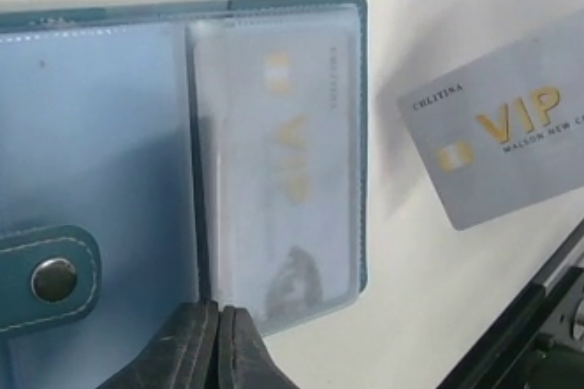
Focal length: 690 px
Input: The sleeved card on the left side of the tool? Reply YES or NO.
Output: NO
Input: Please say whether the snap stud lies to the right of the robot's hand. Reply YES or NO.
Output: NO
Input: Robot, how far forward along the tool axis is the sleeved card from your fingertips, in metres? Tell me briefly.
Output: Something like 0.062 meters.
